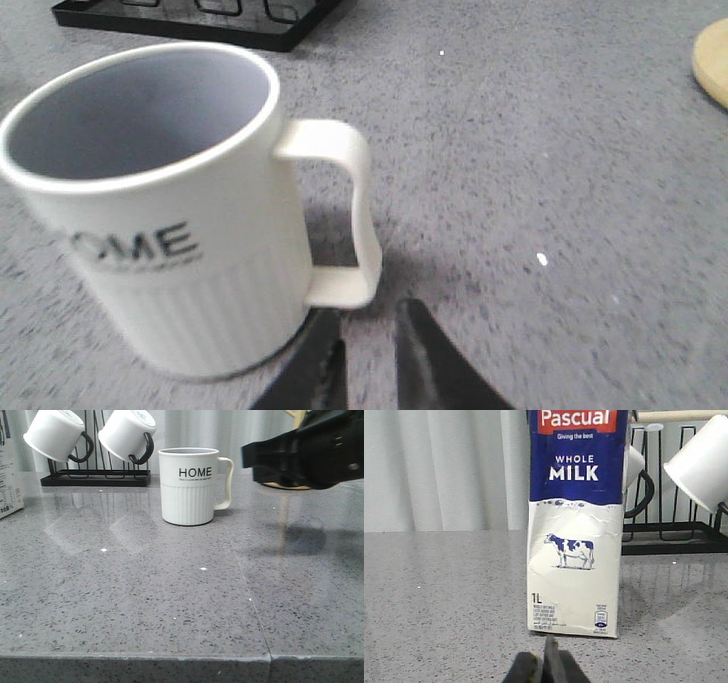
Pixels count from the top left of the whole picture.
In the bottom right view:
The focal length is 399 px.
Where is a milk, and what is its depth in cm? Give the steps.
Position in the image: (575, 523)
Edge pixels: (528, 524), (622, 524)
Size in pixels = 622 - 528 = 94 px
Actual size: about 6.9 cm
Depth = focal length * actual size / size in pixels = 399 * 6.9 / 94 = 29.3 cm
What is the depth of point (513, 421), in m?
0.634
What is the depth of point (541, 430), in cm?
28.1
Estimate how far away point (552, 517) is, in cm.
30.0
